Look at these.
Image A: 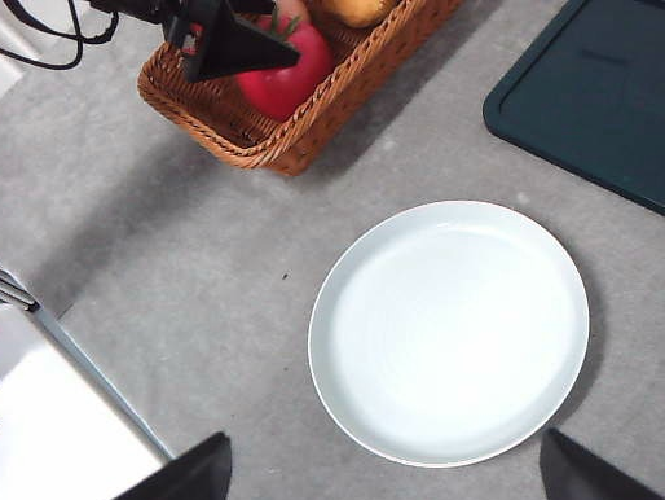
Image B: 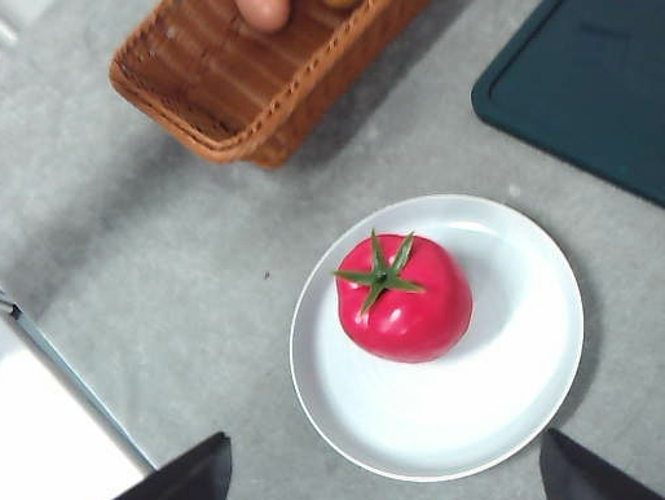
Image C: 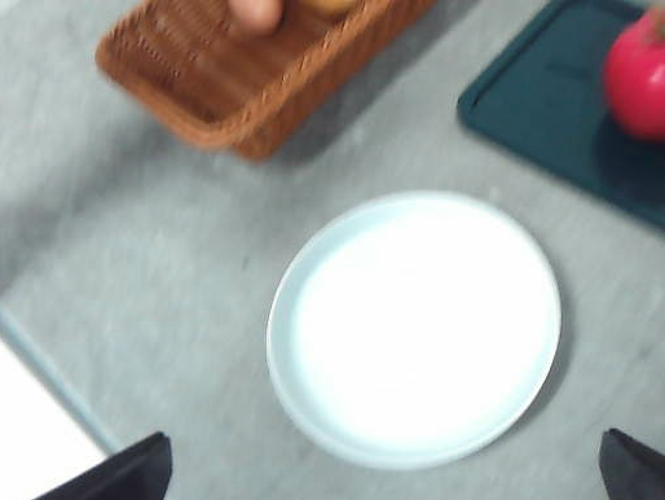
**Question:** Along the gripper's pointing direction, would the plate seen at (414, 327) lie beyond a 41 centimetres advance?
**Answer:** No.

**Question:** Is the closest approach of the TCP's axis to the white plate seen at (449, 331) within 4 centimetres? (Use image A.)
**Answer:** No.

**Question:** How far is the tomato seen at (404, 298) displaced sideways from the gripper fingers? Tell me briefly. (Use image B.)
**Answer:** Best guess: 1.0 centimetres to the right.

